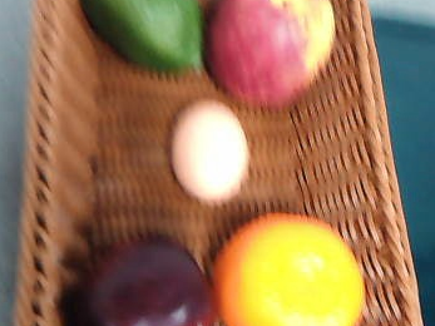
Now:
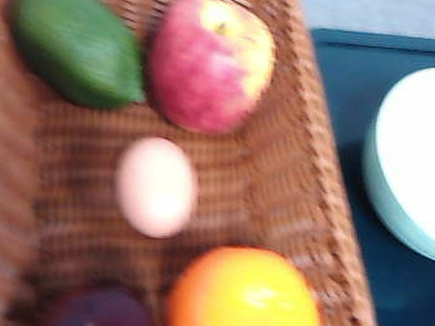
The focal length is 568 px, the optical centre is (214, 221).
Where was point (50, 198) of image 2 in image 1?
[107, 155]
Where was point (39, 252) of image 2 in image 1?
[94, 206]
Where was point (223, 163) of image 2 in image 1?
[276, 134]
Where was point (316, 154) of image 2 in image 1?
[371, 132]
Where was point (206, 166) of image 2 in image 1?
[259, 135]
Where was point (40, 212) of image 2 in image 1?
[96, 168]
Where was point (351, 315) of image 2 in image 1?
[396, 290]
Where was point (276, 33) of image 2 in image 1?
[338, 9]
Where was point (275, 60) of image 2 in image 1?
[334, 37]
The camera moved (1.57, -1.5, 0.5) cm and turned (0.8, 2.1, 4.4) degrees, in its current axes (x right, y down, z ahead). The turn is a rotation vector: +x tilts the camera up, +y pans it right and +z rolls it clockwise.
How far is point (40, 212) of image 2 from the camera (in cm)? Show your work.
Same point in image 1: (96, 168)
Lens distortion: small
Corrected for the turn = (96, 168) rotated by (-0.8, -2.1, -4.4) degrees = (71, 186)
Disparity in x = 71 - 40 = 31 px
Pixels from centre = 71 - 214 = -143 px
Depth = (focal length * move right - pixels from centre * move ahead) / disparity = (568 * 1.57 - (-143) * 0.5) / 31 = (891.76 - (-71.5)) / 31 = 963.26 / 31 = 31.1 cm
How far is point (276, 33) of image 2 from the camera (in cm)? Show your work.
Same point in image 1: (338, 9)
Lens distortion: small
Corrected for the turn = (338, 9) rotated by (-0.8, -2.1, -4.4) degrees = (300, 11)
Disparity in x = 300 - 276 = 24 px
Pixels from centre = 300 - 214 = 86 px
Depth = (focal length * move right - pixels from centre * move ahead) / disparity = (568 * 1.57 - 86 * 0.5) / 24 = (891.76 - 43) / 24 = 848.76 / 24 = 35.4 cm
